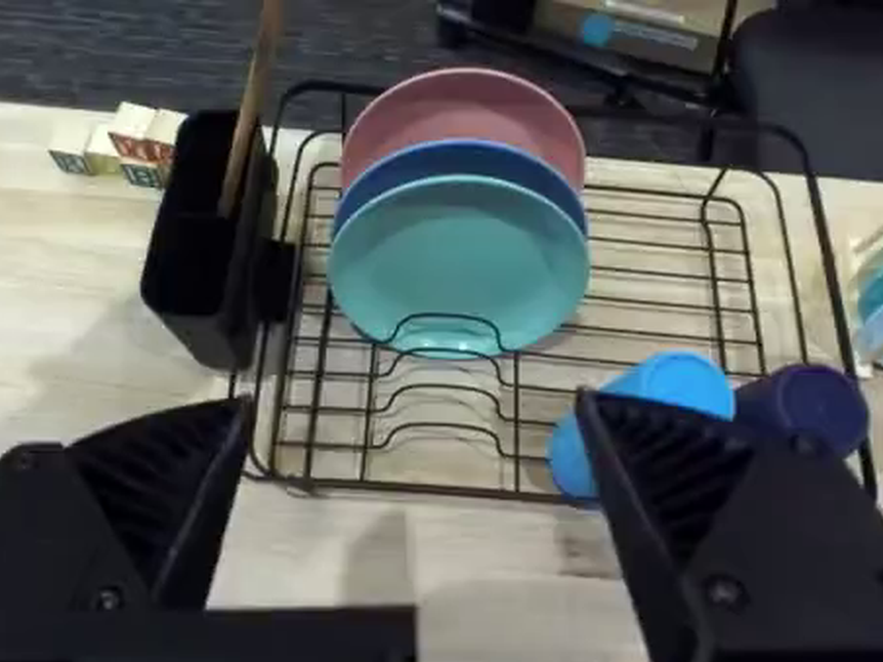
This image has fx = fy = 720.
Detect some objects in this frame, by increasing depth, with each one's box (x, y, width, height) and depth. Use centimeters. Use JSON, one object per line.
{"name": "light blue cup", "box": [547, 352, 188, 148], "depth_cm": 38.1}
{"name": "dark blue cup", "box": [735, 365, 134, 92], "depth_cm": 38.2}
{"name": "light blue plate", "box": [334, 139, 252, 97], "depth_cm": 43.4}
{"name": "pink plate", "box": [342, 68, 244, 121], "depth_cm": 47.7}
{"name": "light blue plate", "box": [328, 176, 262, 181], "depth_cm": 49.9}
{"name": "black utensil holder", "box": [141, 111, 152, 260], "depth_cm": 51.4}
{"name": "wooden letter block", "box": [145, 109, 43, 61], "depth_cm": 55.1}
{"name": "wooden letter block", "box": [109, 102, 47, 60], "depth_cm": 55.3}
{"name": "wooden letter block", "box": [49, 125, 45, 51], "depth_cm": 57.6}
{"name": "wooden letter block", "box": [84, 125, 37, 51], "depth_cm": 58.3}
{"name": "wooden letter block", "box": [121, 158, 41, 31], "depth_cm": 58.6}
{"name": "black wire dish rack", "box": [231, 82, 625, 422], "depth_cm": 59.4}

